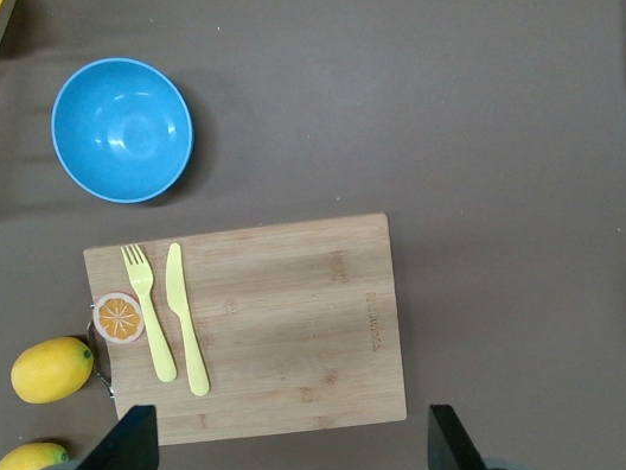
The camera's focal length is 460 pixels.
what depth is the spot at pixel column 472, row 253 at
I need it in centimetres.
50.1
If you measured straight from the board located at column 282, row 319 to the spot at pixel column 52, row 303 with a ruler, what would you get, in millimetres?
264
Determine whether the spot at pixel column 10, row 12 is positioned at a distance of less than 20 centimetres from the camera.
no
